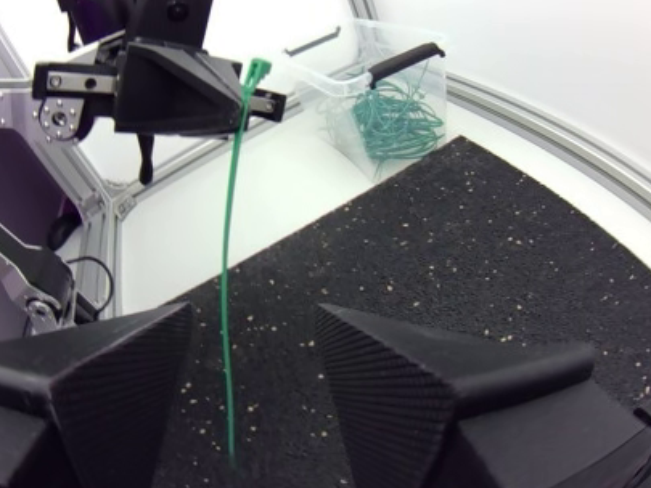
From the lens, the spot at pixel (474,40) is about 51.8 cm away.
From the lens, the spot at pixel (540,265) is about 34.3 cm away.
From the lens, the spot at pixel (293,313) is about 40.0 cm away.
